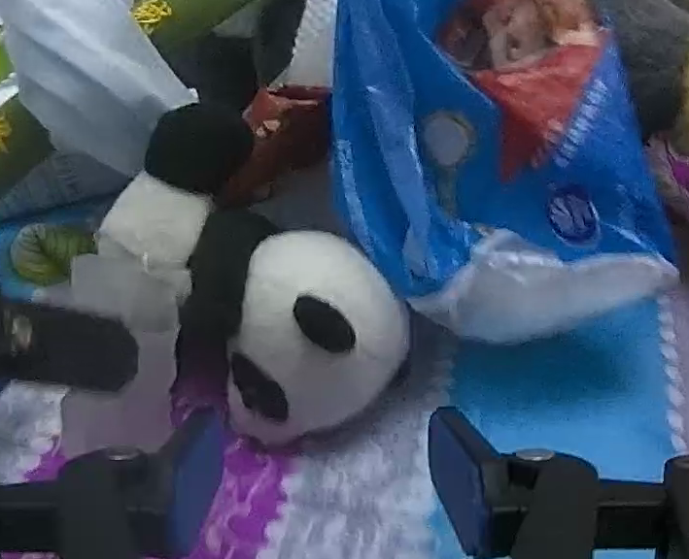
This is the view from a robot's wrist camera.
> depth of the spot at (x=485, y=288)
Roughly is fine.
Maybe 8 inches.
> Estimate the camera's range to the spot at (x=517, y=256). Roughly is fine.
8 inches.
> If I'm looking through this camera, how far away is the spot at (x=545, y=154)? Roughly is fine.
It's about 8 inches away.
> How far into the scene is the spot at (x=287, y=234), counting from the camera? Roughly is fine.
8 inches from the camera.
